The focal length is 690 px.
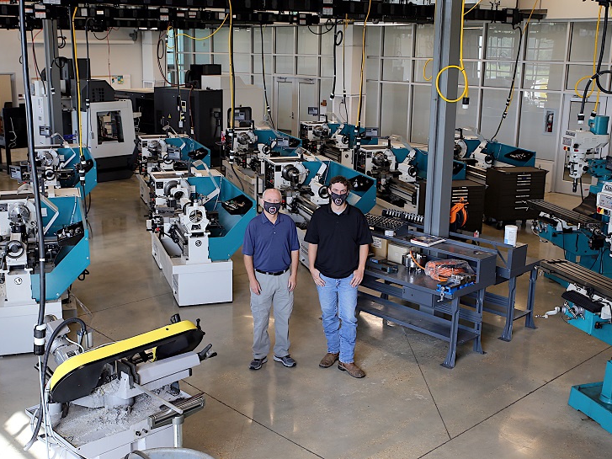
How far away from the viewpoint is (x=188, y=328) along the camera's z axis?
3.70 meters

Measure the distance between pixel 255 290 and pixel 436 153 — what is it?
2013 millimetres

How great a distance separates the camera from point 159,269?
25.8ft

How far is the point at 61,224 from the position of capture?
6.56 meters

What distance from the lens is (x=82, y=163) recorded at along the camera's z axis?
30.2 ft

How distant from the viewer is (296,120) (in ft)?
58.0

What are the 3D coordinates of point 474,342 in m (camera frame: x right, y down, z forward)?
(1.43, 0.96, 5.87)

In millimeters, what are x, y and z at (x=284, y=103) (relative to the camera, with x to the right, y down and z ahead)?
(-551, -3297, 17945)

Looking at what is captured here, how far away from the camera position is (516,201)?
967cm

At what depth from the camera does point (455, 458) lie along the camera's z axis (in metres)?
4.28

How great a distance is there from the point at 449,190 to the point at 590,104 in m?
6.85

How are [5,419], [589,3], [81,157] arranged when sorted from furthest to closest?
1. [589,3]
2. [81,157]
3. [5,419]

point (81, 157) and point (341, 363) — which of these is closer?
point (341, 363)

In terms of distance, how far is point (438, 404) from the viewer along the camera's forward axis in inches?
194

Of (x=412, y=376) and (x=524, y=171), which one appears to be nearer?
(x=412, y=376)

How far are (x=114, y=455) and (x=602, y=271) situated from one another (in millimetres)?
5595

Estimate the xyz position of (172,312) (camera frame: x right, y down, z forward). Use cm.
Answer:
(-129, 80, 661)

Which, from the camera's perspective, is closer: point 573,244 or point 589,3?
point 573,244

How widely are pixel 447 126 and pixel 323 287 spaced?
5.80 ft

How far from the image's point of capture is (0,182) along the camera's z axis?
12667 mm

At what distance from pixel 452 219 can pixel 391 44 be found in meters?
9.36

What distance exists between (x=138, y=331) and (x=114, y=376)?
2.67 meters

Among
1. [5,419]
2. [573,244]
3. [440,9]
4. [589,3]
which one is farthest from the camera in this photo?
[589,3]
